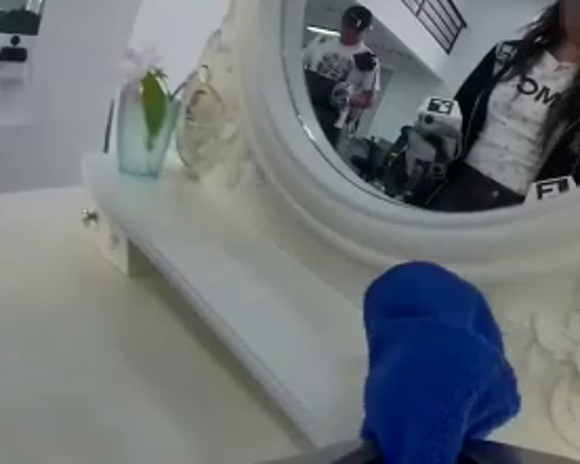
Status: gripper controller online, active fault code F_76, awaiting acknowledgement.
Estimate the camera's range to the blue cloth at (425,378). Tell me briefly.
About 8 cm from the camera.
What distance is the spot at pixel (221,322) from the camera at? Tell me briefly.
It's 24 cm away.
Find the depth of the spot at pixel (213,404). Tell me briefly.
I'd estimate 27 cm.
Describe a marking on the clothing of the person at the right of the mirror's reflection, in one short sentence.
The white shirt has large dark letters on it, including "OM".
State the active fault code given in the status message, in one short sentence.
The active fault code is F_76.
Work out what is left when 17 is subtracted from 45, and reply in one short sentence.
Subtracting 17 from 45 leaves 28.
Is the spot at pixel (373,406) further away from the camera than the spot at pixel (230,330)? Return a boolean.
False
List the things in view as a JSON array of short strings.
["blue cloth", "round mirror", "white shelf", "cream surface", "pale blue glass vase", "green leaf", "clear glass ornament", "small knob", "reflected people"]
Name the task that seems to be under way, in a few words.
Wiping a white vanity with a cloth
